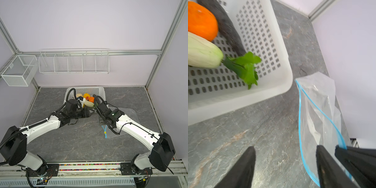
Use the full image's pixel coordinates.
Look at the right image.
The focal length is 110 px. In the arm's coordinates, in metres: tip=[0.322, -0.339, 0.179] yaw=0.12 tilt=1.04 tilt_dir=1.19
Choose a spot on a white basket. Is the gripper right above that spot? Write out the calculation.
White basket: at (274, 48)
Where the gripper would land: (231, 146)
Gap right in the image ≈ 0.027 m
Gap up in the image ≈ 0.170 m
Image right, in the arm's axes = (cos(yaw), sin(yaw)) = (cos(0.12), sin(0.12)) = (0.993, 0.120)
Image up, in the arm's axes = (-sin(yaw), cos(yaw)) = (-0.120, 0.993)
Move = gap right × image right + gap up × image up = 0.027 × (0.993, 0.120) + 0.170 × (-0.120, 0.993) = (0.006, 0.172) m
Goal = tip + move = (0.322, -0.339) + (0.006, 0.172) = (0.328, -0.167) m
Distance to move = √(0.006² + 0.172²) = 0.172 m
Lined up (within 0.02 m)? 0.172 ≥ 0.02, so no
